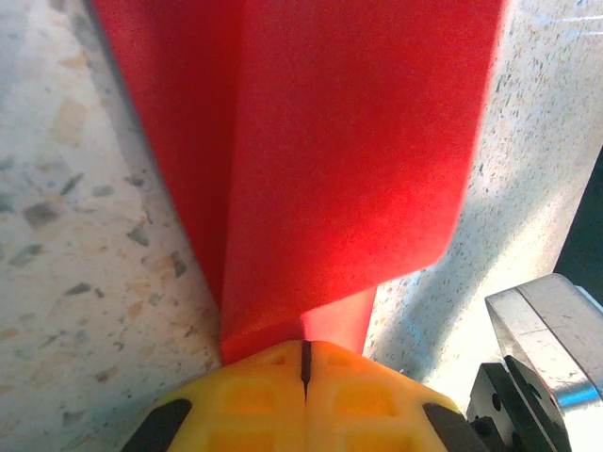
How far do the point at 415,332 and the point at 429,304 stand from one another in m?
0.014

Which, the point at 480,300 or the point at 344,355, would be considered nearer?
the point at 344,355

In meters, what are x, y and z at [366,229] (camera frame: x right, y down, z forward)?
(0.014, 0.001, 0.079)

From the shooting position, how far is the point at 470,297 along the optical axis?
20.9cm

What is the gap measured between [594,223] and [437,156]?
586 millimetres

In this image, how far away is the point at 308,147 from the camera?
63 millimetres

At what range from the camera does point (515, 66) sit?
0.457 feet

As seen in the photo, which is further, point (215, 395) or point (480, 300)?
point (480, 300)

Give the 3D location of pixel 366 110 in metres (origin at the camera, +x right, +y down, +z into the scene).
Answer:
(0.012, -0.021, 0.067)

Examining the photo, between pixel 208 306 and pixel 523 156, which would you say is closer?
pixel 208 306

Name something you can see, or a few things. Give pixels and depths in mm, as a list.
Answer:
- red paper [349, 160]: 69 mm

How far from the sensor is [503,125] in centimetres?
15.1

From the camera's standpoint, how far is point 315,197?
6.8cm

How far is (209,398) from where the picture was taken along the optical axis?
6.4 cm

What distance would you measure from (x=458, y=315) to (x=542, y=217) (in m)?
0.151

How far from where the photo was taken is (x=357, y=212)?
0.246 feet

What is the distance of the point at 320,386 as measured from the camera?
0.068m

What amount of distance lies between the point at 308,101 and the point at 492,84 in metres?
0.100
